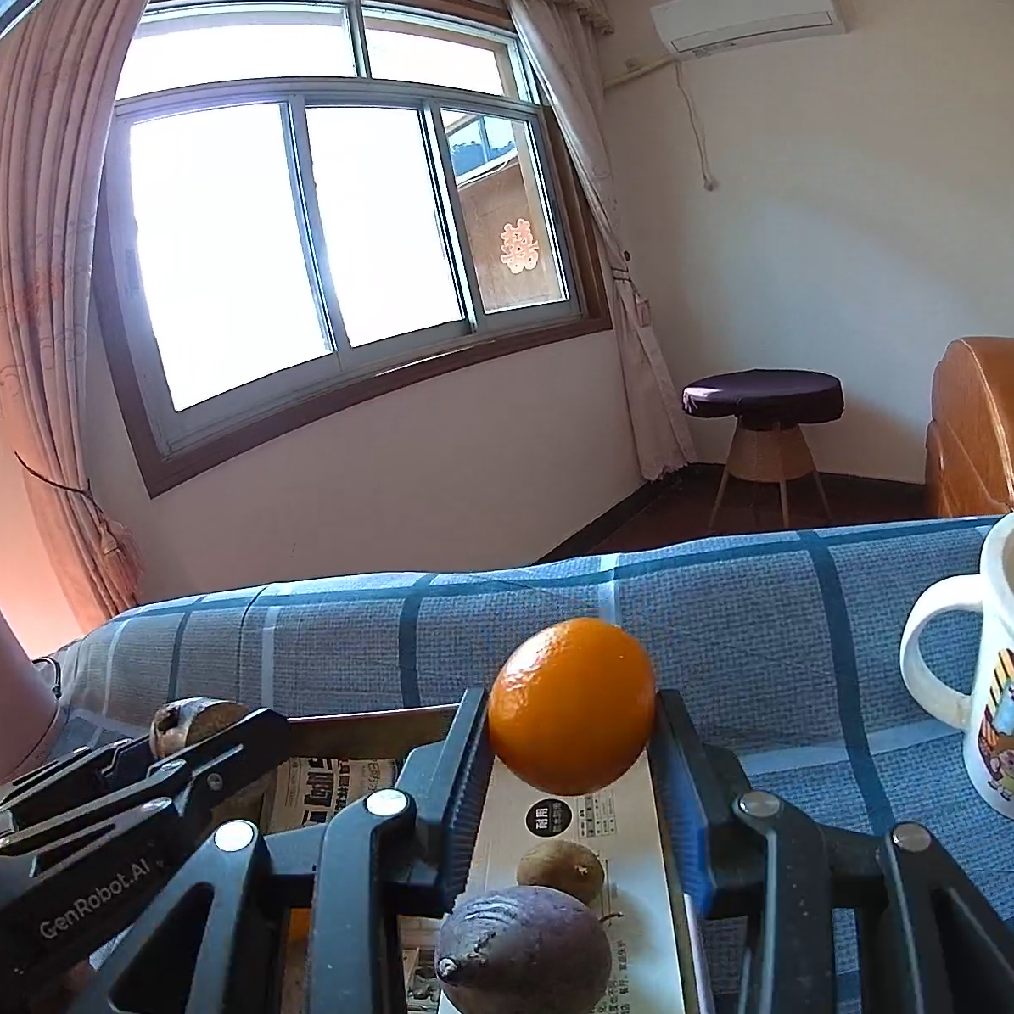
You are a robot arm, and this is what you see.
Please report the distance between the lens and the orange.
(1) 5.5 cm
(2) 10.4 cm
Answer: 2
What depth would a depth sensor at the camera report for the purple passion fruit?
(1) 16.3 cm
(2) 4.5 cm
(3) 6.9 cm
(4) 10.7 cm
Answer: 4
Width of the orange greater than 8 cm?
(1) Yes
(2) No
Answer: 2
